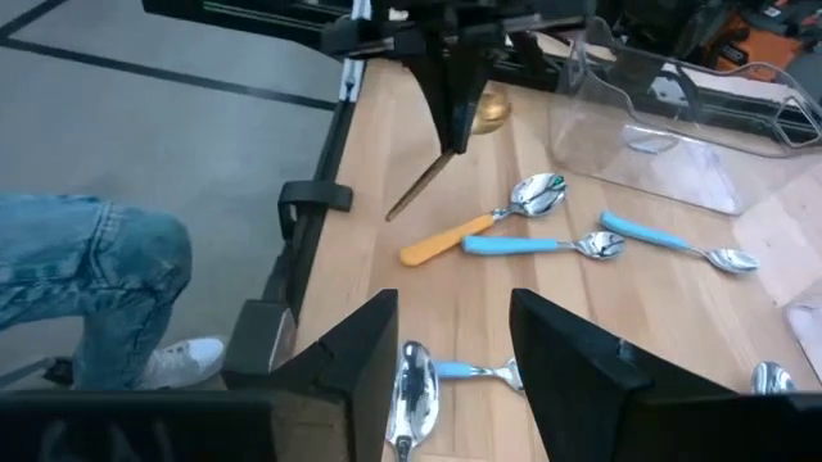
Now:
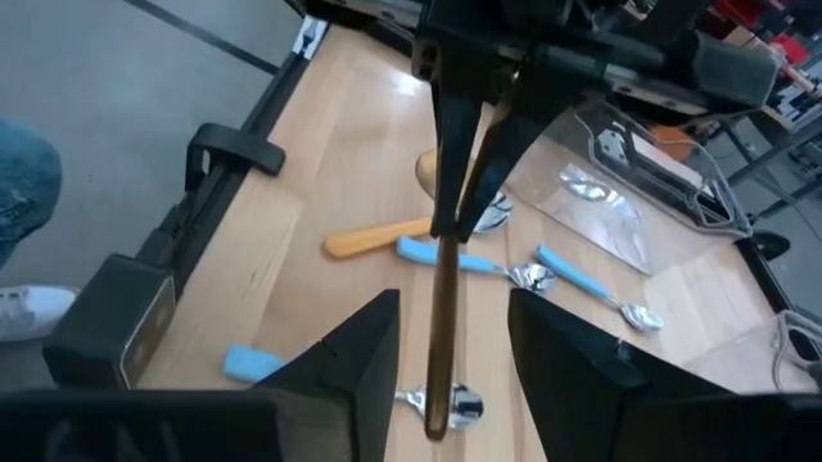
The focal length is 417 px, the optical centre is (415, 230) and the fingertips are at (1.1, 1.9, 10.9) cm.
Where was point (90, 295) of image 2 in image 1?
[243, 331]
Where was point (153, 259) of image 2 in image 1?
[274, 298]
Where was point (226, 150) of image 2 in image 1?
[306, 200]
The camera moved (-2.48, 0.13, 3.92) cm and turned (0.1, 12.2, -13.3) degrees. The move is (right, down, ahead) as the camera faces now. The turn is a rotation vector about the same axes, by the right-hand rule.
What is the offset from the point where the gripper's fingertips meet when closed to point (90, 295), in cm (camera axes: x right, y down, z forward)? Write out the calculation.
Match in image 1: (243, 331)
Lens distortion: small, but the point shifts too little to triangulate reliably
Estimated depth ≈ 15.9 cm
Right of the camera ≈ -12.6 cm
Down from the camera ≈ 2.5 cm
From the fingertips = (right, down, depth) - fingertips = (-12.6, 2.5, 15.9) - (1.1, 1.9, 10.9) = (-13.7, 0.6, 5.0) cm
Between the fingers? no
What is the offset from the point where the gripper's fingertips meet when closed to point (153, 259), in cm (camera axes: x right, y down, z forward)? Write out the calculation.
Match in image 1: (274, 298)
Lens distortion: small
Without the rotation = (274, 298) rotated by (-0.1, -12.2, 13.3) degrees = (152, 257)
Shift in y = 257 - 259 = -2 px, too small to triangulate
Estimated depth ≈ 19.4 cm
Right of the camera ≈ -12.4 cm
Down from the camera ≈ 1.4 cm
From the fingertips = (right, down, depth) - fingertips = (-12.4, 1.4, 19.4) - (1.1, 1.9, 10.9) = (-13.5, -0.5, 8.5) cm
Between the fingers? no
